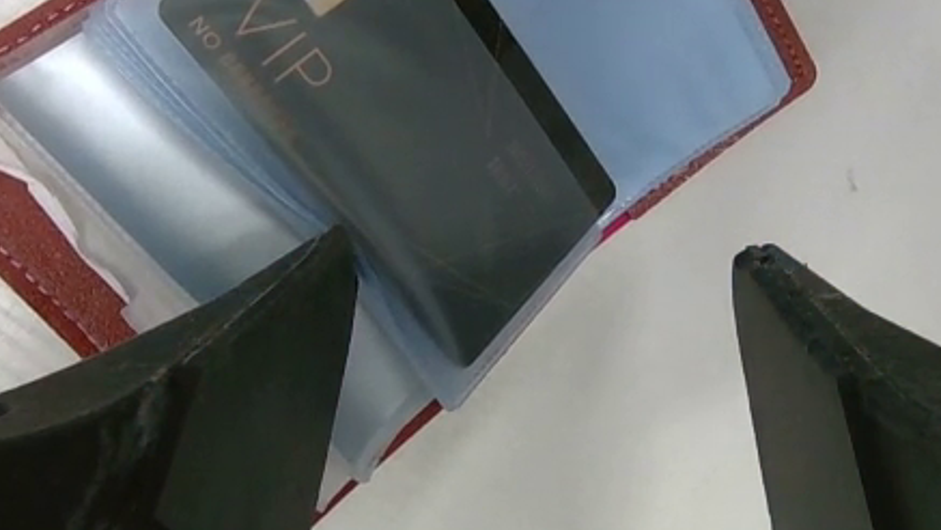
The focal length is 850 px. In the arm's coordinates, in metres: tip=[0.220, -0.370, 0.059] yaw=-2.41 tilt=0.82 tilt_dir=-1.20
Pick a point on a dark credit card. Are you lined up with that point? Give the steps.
Dark credit card: pixel (349, 31)
Going straight down, the gripper lands at: (526, 244)
Gap right in the picture ≈ -0.033 m
Gap up in the picture ≈ 0.041 m
Picture right, in the arm's axes = (cos(yaw), sin(yaw)) = (cos(-2.41), sin(-2.41)) = (-0.744, -0.668)
Picture up, in the arm's axes = (-sin(yaw), cos(yaw)) = (0.668, -0.744)
Move = gap right · picture right + gap up · picture up = -0.033 · (-0.744, -0.668) + 0.041 · (0.668, -0.744) = (0.052, -0.008) m
Target = tip + move = (0.220, -0.370) + (0.052, -0.008) = (0.272, -0.378) m
Distance to move = √(0.052² + (-0.008)²) = 0.053 m
Lined up (within 0.02 m)? 0.053 ≥ 0.02, so no
